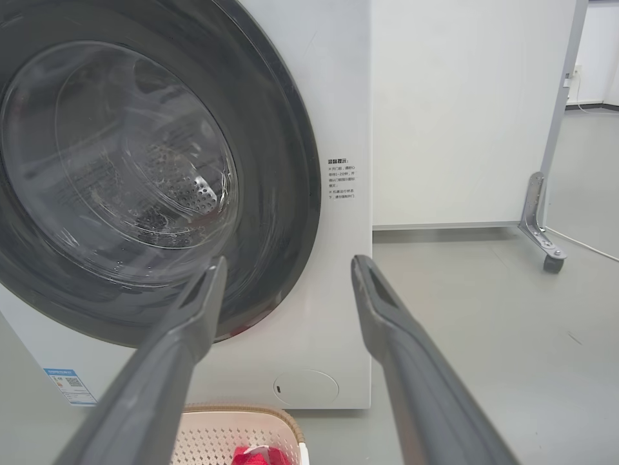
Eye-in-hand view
1. Which has more distance from the camera: the point at column 423, row 218 or the point at column 333, row 387? Tell me briefly.
The point at column 423, row 218 is deeper.
2. In this photo, does the point at column 29, row 391 lie less than 300 millimetres from the point the shot was taken from?
No
3. What's the range from the camera to the point at column 211, row 447? (Unit: millimeters) Tell me briefly.
The camera is 485 millimetres from the point at column 211, row 447.
4. Report the depth value at the point at column 307, row 136. (Unit: millimeters) Tell me briefly.
I'd say 339 millimetres.
5. Report the depth value at the point at column 106, row 26. (Unit: millimeters) Tell me briefly.
Approximately 317 millimetres.
6. Tell me the distance from the viewpoint to the point at column 321, row 349. (Unit: millimeters) Tell me briefly.
About 503 millimetres from the camera.
7. From the point at column 211, row 447, how far is the point at column 333, row 387? (Unit: millimeters) Tell me briefly.
About 226 millimetres apart.
